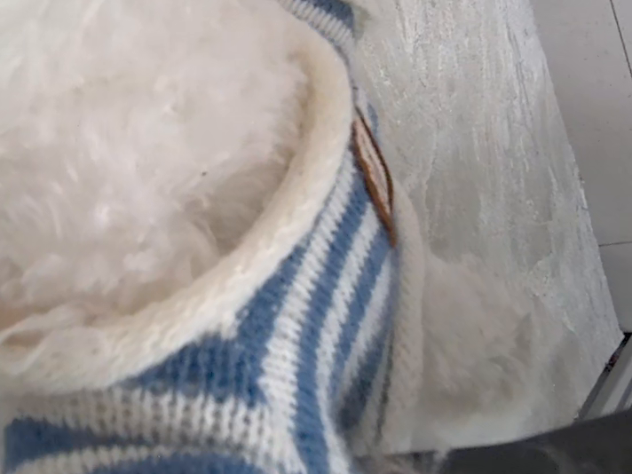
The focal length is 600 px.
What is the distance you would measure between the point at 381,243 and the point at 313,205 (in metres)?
0.039

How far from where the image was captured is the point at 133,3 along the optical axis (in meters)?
0.082

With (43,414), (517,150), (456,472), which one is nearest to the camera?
(43,414)

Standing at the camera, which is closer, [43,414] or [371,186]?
[43,414]

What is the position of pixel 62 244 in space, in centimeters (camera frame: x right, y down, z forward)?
(-3.8, 0.1, 8.3)

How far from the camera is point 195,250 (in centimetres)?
9.1

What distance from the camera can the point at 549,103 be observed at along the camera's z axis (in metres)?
0.567

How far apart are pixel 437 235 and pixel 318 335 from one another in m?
0.258

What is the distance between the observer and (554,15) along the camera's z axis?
0.629 m

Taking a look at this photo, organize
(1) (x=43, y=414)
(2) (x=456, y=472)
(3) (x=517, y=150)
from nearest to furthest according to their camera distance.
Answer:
(1) (x=43, y=414) → (2) (x=456, y=472) → (3) (x=517, y=150)

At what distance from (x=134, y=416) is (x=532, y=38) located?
21.72 inches

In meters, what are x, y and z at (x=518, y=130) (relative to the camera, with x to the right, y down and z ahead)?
(0.144, -0.077, 0.494)

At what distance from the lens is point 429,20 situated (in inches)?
15.58

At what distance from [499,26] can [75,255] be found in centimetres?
47.7

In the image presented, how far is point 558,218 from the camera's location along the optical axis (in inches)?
20.93

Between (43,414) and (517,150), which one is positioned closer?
(43,414)

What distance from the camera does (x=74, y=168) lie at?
84mm

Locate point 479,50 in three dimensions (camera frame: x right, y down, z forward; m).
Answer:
(0.110, -0.126, 0.457)

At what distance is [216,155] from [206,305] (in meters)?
0.024

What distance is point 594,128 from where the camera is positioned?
640mm

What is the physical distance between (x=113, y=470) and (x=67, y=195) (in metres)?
0.036

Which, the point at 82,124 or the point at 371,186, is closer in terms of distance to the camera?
the point at 82,124

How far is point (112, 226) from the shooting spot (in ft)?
0.283
